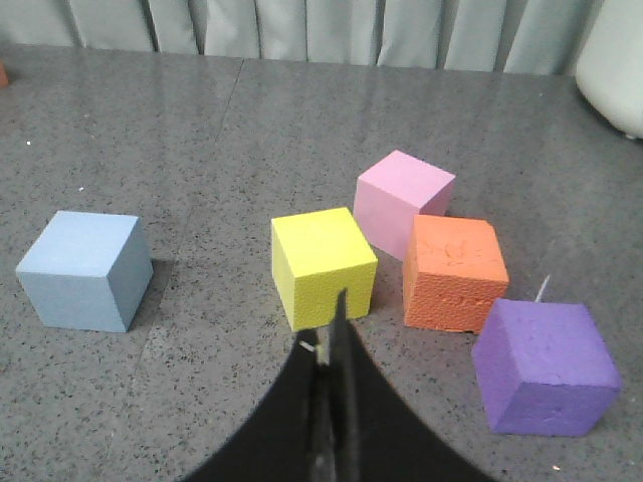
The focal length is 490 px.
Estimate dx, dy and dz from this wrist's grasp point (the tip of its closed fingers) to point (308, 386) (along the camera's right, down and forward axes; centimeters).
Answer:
(-0.5, -0.4, -2.9)

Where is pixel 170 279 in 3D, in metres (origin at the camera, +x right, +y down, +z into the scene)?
(-0.117, 0.040, 0.393)

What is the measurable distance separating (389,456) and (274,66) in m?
0.70

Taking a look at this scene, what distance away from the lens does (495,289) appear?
0.33 m

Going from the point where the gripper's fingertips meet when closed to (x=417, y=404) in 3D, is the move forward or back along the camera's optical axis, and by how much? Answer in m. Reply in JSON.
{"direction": "forward", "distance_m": 0.205}

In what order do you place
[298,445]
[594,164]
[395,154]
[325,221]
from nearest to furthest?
[298,445]
[325,221]
[395,154]
[594,164]

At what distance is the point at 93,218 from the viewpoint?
0.35m

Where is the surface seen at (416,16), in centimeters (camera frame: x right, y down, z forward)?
(13.4, -29.1, 68.2)

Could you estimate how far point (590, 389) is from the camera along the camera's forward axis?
0.27m

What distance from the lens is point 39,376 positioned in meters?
0.32

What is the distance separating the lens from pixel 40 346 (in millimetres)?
341

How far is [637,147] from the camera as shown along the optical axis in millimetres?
587

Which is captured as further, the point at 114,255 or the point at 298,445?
the point at 114,255

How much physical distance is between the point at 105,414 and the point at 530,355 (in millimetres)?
256

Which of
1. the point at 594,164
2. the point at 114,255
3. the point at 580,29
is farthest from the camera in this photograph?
the point at 580,29

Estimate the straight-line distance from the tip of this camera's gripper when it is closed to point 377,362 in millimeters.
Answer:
238

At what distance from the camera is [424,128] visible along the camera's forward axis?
1.961 feet

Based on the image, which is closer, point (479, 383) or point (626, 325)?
point (479, 383)

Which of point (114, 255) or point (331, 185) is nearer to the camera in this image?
point (114, 255)

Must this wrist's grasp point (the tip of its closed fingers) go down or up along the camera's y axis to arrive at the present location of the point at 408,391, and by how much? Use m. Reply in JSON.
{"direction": "down", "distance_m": 0.075}

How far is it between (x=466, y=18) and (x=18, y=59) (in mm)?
612

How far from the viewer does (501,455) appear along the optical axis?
0.30 meters

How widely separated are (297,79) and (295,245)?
0.40m

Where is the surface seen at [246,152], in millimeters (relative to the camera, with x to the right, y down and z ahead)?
(-78, -84, 536)

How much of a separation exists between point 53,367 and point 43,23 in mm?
573

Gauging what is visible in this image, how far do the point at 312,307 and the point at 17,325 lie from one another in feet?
0.69

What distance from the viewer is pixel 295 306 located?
34.0 cm
